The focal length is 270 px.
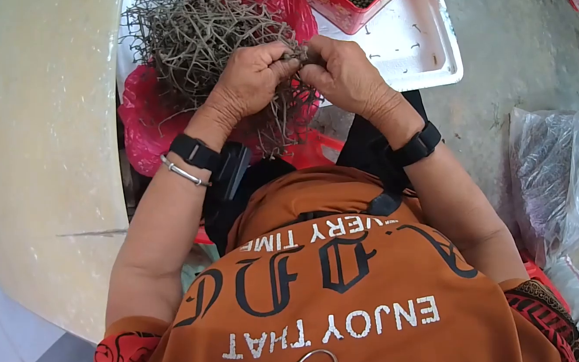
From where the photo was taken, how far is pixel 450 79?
356 mm

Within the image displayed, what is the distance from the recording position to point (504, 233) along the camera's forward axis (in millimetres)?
213

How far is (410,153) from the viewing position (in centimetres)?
26.6

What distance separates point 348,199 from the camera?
0.907 feet

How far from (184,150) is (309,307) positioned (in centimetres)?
20.1

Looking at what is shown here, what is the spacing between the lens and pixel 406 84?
371mm

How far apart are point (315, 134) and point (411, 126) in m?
0.571

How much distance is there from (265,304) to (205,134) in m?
0.182

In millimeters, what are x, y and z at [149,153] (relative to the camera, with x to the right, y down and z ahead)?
(-233, -48, 405)

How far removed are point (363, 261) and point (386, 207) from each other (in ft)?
0.340

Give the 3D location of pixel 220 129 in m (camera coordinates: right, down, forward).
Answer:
(-0.074, -0.056, 0.279)

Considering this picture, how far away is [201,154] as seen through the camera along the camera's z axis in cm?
27.5

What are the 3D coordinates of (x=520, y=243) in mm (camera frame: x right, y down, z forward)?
(1124, 278, 916)

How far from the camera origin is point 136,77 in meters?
0.396

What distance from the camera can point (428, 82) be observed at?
1.205ft

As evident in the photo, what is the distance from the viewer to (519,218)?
0.838 m

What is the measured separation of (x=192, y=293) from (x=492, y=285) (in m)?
0.226
